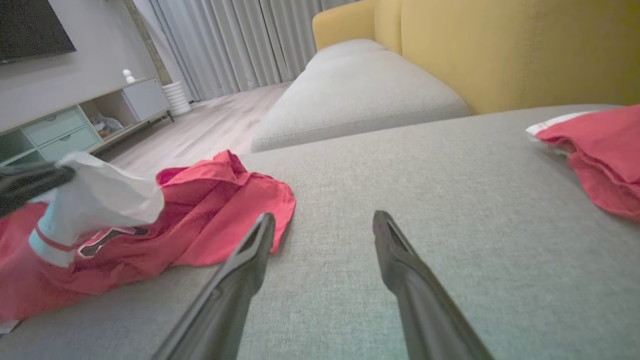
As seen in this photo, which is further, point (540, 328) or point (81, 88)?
point (81, 88)

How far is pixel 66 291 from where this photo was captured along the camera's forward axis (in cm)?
19.7

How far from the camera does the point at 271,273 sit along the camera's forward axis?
0.604 ft

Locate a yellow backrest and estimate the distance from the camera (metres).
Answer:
[501,49], 0.494 metres

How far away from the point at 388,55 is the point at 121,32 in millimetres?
3109

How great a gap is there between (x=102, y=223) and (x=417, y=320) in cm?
19.9

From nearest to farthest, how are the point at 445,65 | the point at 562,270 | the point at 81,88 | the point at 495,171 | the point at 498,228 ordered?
1. the point at 562,270
2. the point at 498,228
3. the point at 495,171
4. the point at 445,65
5. the point at 81,88

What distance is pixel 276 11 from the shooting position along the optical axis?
3196mm

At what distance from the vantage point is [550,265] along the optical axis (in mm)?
146

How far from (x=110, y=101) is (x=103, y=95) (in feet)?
0.219

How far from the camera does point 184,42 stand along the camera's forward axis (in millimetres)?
3424

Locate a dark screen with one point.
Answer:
(28, 23)

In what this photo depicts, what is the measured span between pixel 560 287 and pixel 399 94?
21.75 inches

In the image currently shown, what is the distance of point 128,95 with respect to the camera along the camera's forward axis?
230.1cm

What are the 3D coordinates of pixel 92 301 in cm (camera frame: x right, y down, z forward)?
(-20.0, 10.6, 20.1)

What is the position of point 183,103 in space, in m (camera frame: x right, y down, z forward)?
(-1.675, -0.933, 3.099)

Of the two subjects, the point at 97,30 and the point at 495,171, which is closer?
the point at 495,171

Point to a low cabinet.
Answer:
(74,130)

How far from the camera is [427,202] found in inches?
8.40

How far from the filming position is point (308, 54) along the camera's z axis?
341.0cm
